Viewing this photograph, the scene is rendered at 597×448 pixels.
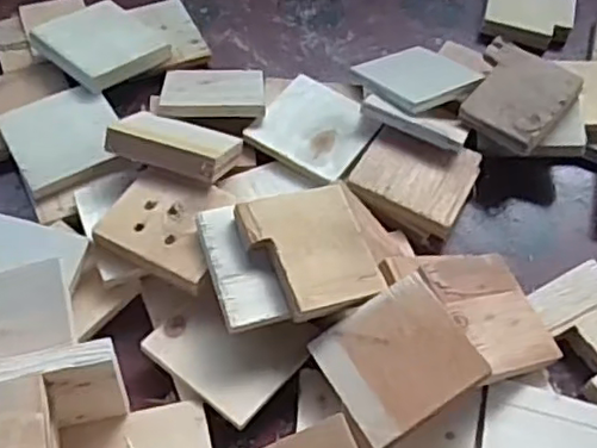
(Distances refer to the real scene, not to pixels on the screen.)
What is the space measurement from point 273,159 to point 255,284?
14.3cm

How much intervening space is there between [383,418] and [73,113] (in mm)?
355

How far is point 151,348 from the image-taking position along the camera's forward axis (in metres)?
0.51

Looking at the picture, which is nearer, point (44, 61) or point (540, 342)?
point (540, 342)

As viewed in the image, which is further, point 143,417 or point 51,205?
point 51,205

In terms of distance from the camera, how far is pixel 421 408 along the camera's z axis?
0.47 m

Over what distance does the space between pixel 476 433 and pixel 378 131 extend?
257 mm

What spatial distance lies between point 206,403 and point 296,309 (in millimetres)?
87

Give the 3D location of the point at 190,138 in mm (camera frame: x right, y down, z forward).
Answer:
(-84, -66, 580)

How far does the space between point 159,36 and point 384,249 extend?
0.30 m

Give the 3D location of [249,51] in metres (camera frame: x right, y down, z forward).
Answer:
(-0.047, -0.167, 0.718)

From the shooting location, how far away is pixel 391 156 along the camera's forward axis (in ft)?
2.02

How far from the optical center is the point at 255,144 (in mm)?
613

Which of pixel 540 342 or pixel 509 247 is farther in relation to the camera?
pixel 509 247

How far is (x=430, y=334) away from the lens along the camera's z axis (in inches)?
19.07

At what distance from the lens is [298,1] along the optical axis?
76.7cm

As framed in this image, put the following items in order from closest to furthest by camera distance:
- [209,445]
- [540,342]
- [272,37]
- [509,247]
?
[209,445], [540,342], [509,247], [272,37]

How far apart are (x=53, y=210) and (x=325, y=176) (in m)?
0.21

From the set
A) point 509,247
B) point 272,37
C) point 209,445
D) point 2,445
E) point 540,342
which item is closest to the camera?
point 2,445

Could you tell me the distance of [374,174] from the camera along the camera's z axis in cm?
60.3

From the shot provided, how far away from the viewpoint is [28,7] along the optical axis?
2.307 feet

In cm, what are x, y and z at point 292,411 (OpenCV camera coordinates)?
(-0.4, 12.7, 51.1)

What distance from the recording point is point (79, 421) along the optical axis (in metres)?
0.48
